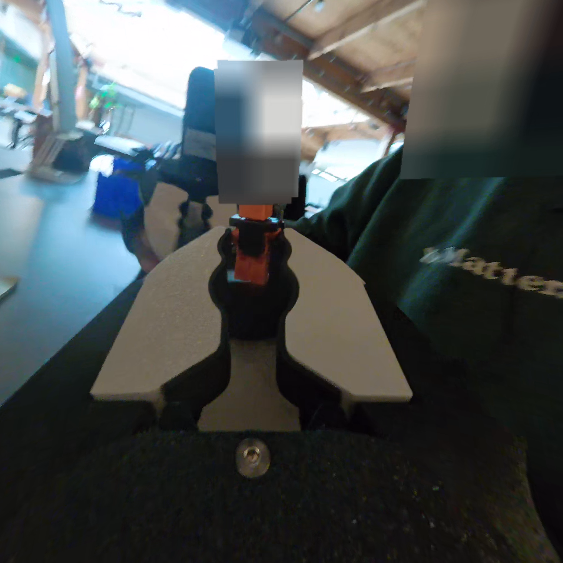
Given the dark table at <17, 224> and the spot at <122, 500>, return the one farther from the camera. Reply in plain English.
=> Comparing how far the dark table at <17, 224> and the spot at <122, 500> are from the camera, the farther is the dark table at <17, 224>.
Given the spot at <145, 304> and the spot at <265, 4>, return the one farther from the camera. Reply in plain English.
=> Comparing how far the spot at <145, 304> and the spot at <265, 4> are from the camera, the farther is the spot at <265, 4>.
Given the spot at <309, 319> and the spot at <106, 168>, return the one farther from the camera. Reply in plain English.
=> Comparing how far the spot at <309, 319> and the spot at <106, 168> are from the camera, the farther is the spot at <106, 168>.
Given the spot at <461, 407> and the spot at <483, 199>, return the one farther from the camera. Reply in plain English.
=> Comparing how far the spot at <461, 407> and the spot at <483, 199> are from the camera, the farther is the spot at <483, 199>.
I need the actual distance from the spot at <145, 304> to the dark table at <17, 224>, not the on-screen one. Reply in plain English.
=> The straight-line distance between the spot at <145, 304> and the dark table at <17, 224> is 479 mm.
